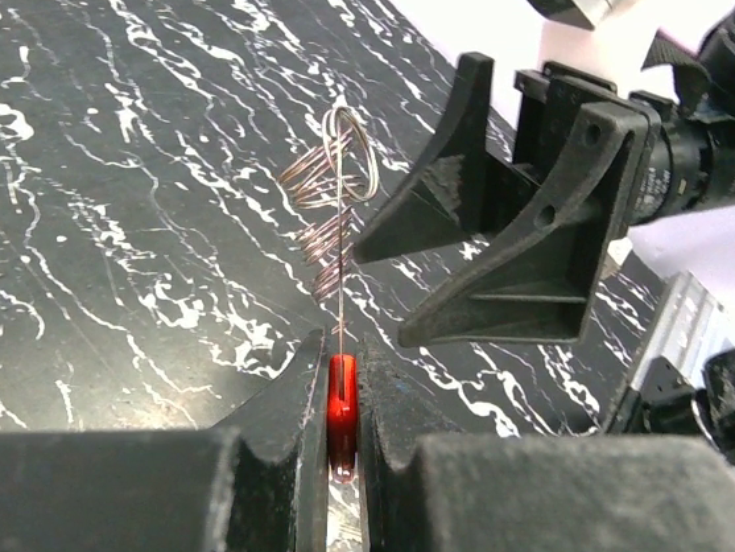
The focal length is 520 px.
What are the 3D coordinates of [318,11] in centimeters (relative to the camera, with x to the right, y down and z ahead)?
(-6.0, -32.6, 63.4)

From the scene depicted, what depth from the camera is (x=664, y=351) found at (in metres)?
0.616

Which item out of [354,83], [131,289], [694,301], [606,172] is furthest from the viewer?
[694,301]

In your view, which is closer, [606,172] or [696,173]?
[606,172]

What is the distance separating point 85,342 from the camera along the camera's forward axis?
32.5cm

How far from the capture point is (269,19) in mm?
580

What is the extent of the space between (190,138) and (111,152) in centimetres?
7.0

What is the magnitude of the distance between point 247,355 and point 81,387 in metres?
0.109

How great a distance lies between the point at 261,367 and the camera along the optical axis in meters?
0.374

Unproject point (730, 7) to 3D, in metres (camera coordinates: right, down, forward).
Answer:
(0.385, -0.285, 0.558)

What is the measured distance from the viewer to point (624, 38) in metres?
0.208

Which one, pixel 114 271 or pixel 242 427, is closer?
pixel 242 427

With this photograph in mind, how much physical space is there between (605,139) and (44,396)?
323 millimetres

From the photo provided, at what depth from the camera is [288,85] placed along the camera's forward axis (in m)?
0.539

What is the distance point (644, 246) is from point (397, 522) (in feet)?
2.550

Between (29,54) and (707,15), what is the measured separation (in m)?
0.676

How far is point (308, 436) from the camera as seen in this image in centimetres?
7.2

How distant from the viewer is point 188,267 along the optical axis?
0.385 metres

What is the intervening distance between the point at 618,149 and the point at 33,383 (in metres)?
0.330

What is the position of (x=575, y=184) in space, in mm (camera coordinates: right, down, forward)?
(77, -34, 192)

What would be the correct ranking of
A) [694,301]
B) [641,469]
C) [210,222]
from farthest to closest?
1. [694,301]
2. [210,222]
3. [641,469]

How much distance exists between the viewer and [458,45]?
731 mm

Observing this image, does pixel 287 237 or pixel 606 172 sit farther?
pixel 287 237
